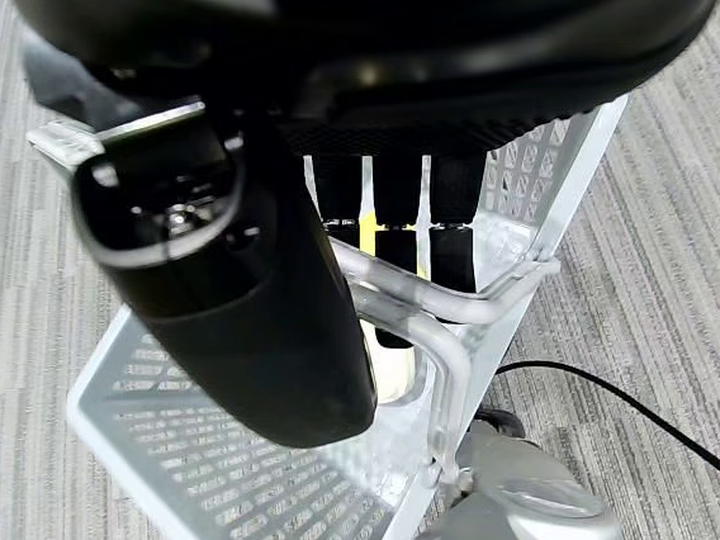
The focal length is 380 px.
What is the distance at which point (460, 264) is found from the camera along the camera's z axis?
0.151m

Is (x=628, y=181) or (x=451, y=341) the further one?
(x=628, y=181)

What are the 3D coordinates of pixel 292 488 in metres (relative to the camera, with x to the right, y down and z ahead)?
(-0.055, 0.177, 0.309)

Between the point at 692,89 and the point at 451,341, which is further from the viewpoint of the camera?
the point at 692,89

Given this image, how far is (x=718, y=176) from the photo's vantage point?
0.569 metres

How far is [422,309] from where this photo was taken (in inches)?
4.15

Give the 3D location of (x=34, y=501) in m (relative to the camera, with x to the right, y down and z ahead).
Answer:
(-0.648, 0.462, 0.763)

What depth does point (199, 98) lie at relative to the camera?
0.053m

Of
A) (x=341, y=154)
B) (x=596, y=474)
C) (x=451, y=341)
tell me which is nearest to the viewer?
(x=341, y=154)

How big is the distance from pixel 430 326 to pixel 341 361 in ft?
0.122

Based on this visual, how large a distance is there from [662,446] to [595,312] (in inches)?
7.59

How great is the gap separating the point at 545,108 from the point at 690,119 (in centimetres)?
77.1

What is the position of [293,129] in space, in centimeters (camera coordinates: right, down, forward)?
(-1.1, -2.3, 6.3)

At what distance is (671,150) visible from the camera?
59.8cm

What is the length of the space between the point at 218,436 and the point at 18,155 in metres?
1.272

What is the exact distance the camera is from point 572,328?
1.861 feet

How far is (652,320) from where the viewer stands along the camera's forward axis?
1.777 ft

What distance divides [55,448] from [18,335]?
30.1 cm

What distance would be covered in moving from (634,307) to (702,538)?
0.300 meters

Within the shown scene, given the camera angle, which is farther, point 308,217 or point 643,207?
point 643,207

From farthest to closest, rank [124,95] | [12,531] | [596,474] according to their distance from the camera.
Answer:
[12,531] > [596,474] > [124,95]

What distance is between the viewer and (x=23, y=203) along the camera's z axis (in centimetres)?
104.7

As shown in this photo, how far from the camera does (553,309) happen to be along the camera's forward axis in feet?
1.908
